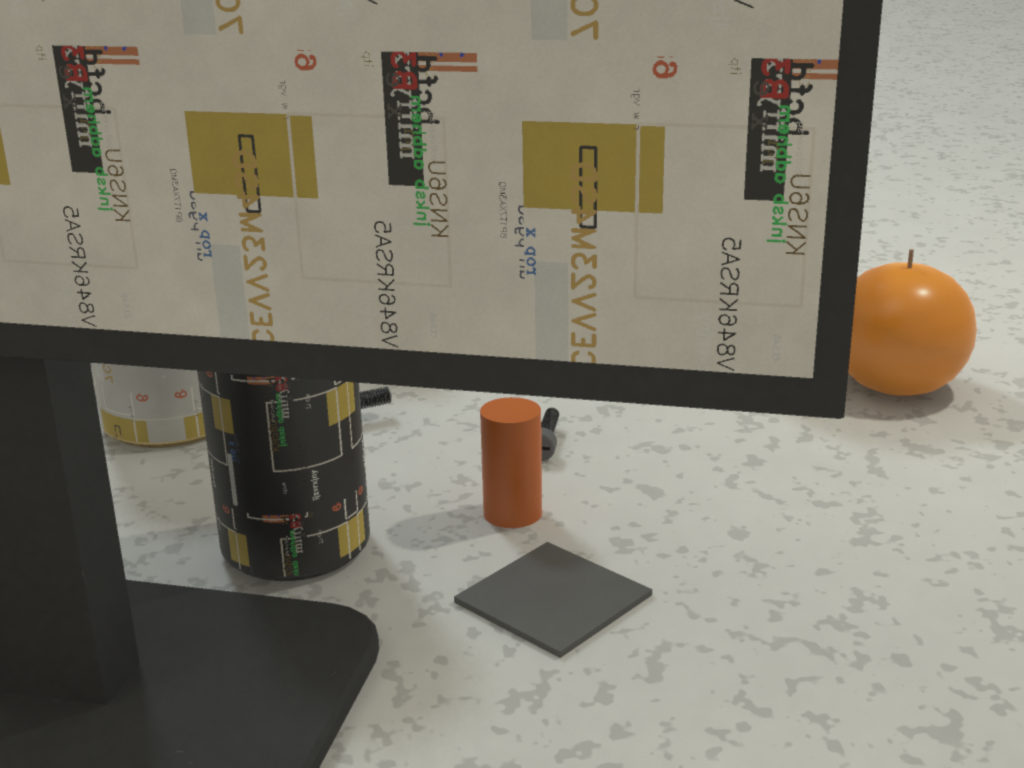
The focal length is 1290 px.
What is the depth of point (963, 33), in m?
1.824
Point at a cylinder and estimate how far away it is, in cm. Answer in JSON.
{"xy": [511, 462], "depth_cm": 57.5}
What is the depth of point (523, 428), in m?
0.569
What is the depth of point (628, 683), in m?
0.482
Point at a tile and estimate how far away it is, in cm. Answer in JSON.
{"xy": [553, 598], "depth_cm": 53.0}
